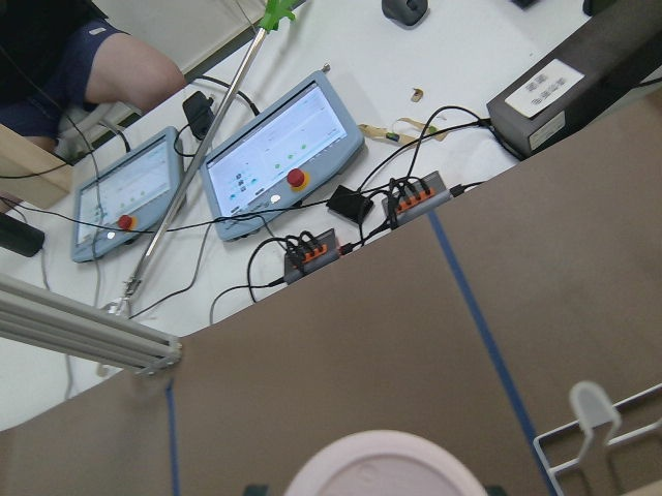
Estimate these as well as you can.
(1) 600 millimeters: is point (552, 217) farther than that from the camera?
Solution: Nope
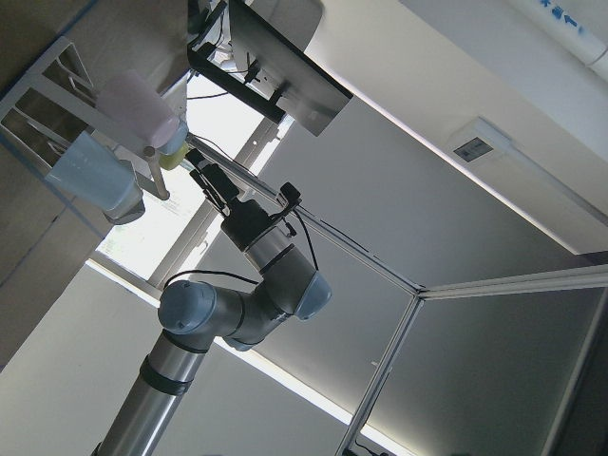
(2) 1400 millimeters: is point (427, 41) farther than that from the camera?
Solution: Yep
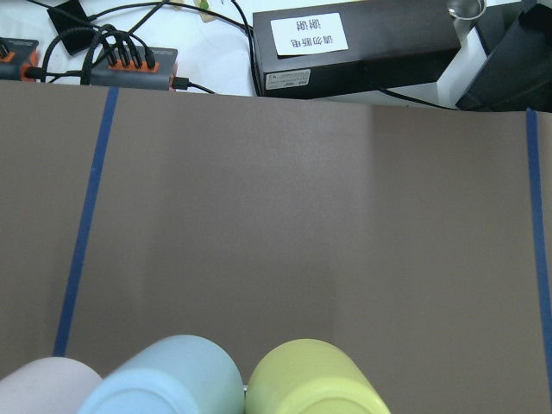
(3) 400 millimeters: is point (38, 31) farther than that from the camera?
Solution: Yep
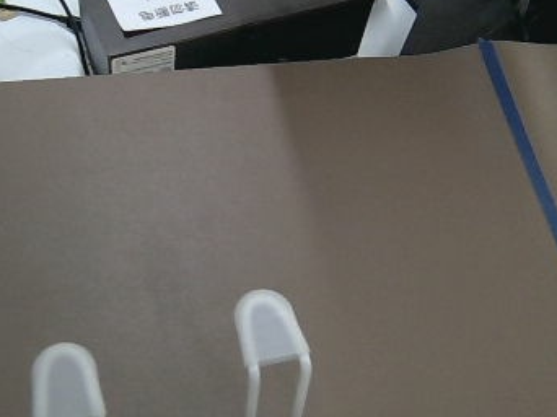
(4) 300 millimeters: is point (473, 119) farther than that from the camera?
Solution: Yep
